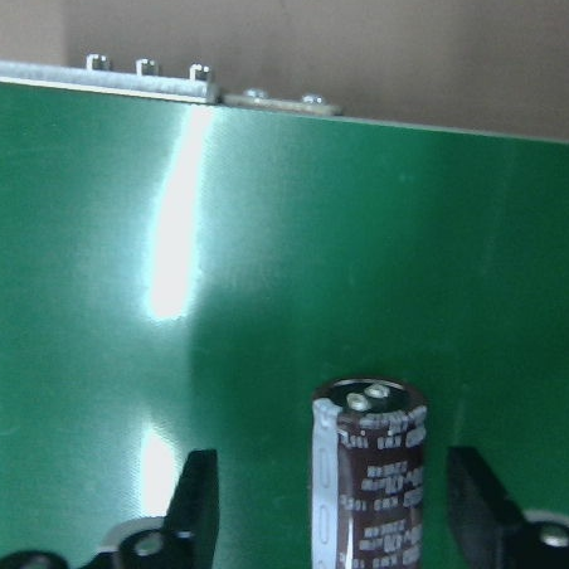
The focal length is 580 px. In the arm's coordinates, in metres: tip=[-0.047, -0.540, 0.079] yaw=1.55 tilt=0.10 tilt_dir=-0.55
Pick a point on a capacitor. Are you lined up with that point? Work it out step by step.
Capacitor: pixel (366, 471)
Where the gripper would land: (330, 477)
Offset right in the image ≈ 0.010 m
Offset up in the image ≈ 0.005 m
Image right, in the arm's axes = (cos(yaw), sin(yaw)) = (cos(1.55), sin(1.55)) = (0.021, 1.000)
Image up, in the arm's axes = (-sin(yaw), cos(yaw)) = (-1.000, 0.021)
Move = offset right · image right + offset up · image up = 0.010 · (0.021, 1.000) + 0.005 · (-1.000, 0.021) = (-0.005, 0.010) m
Target = tip + move = (-0.047, -0.540) + (-0.005, 0.010) = (-0.052, -0.530) m
Distance to move = √((-0.005)² + 0.010²) = 0.011 m
Lined up (within 0.02 m)? 0.011 < 0.02, so yes
